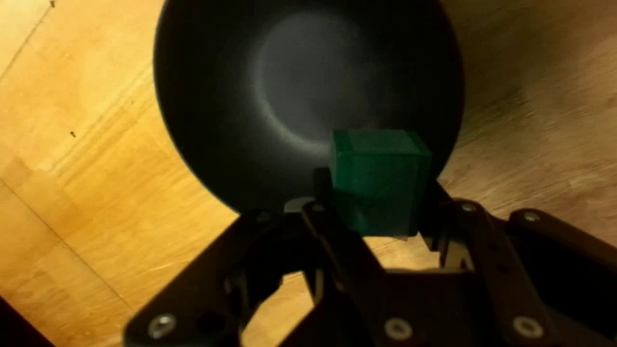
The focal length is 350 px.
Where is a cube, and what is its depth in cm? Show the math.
Pixel: (378, 185)
Edges: (378, 236), (382, 130)
Apparent span = √((382 - 378)² + (236 - 130)²) = 106 px
Physical span ≈ 4.6 cm
Distance = focal length × physical span / apparent span = 350 × 4.6 / 106 = 15.2 cm
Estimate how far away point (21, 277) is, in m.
0.46
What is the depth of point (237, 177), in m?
0.26
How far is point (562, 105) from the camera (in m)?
0.22
